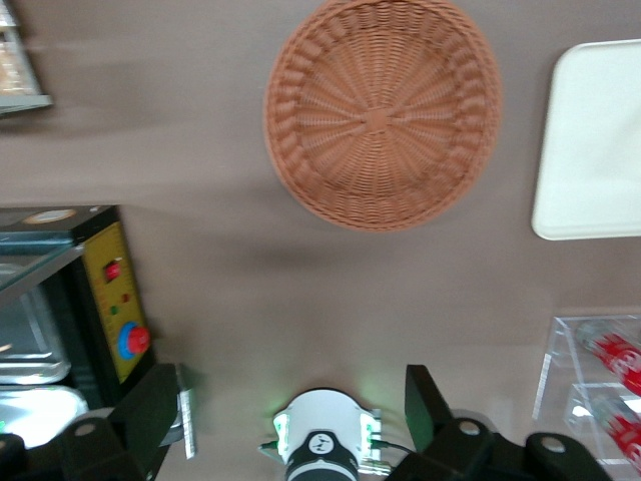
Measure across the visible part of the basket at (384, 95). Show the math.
Real size: about 28.9 cm
Opposite edges: (264, 115), (499, 115)
Apparent size = 499 - 264 = 235 px
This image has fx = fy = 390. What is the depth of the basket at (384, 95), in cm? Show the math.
Distance from the camera = focal length * real size / apparent size = 390 * 28.9 / 235 = 48.0 cm
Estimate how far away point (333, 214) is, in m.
0.54
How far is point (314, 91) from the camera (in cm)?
51.2
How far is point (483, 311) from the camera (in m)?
0.65
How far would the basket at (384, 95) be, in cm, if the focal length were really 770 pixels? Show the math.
Distance from the camera = focal length * real size / apparent size = 770 * 28.9 / 235 = 94.7 cm
